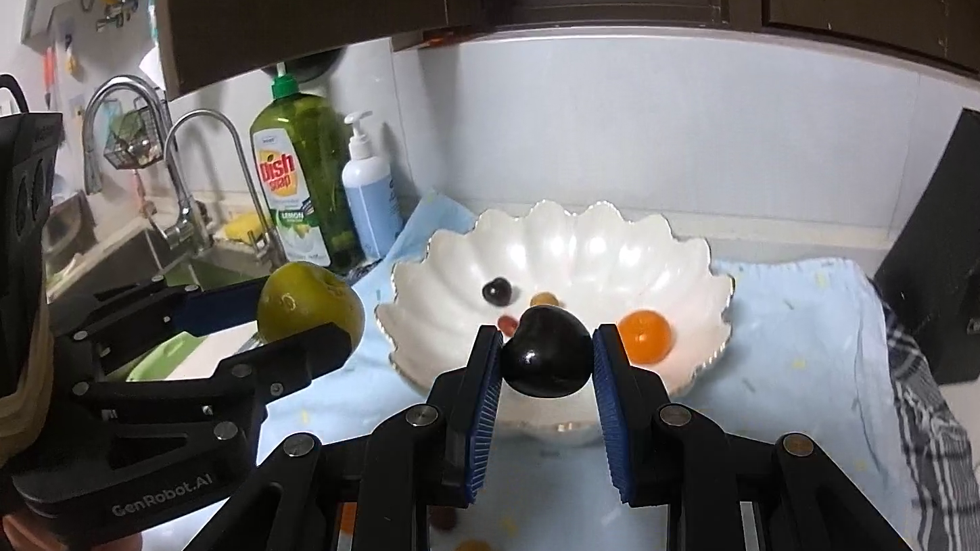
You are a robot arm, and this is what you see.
(1) Does the dark glossy plum-like fruit @ (546, 357) have a width smaller than 4 centimeters?
Options: No | Yes
Solution: Yes
(2) Along the camera's depth axis, is the dark glossy plum-like fruit @ (546, 357) closer or farther than the small orange fruit @ (644, 330)?
Options: farther | closer
Solution: closer
